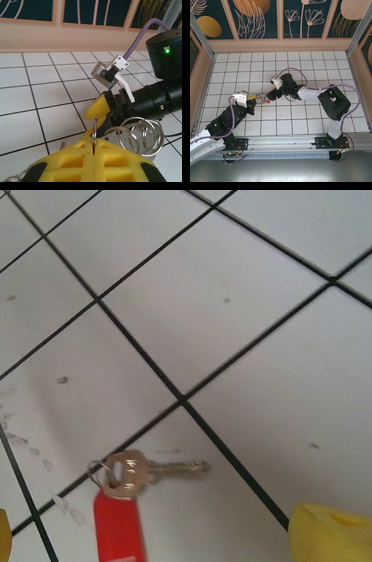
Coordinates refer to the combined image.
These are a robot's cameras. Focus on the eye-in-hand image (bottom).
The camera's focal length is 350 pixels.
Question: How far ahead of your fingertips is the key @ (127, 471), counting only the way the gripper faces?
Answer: About 0.075 m

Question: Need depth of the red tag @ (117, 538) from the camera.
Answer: About 0.167 m

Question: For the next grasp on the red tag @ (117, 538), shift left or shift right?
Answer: Left

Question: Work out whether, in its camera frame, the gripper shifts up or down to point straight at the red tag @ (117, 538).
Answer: Down

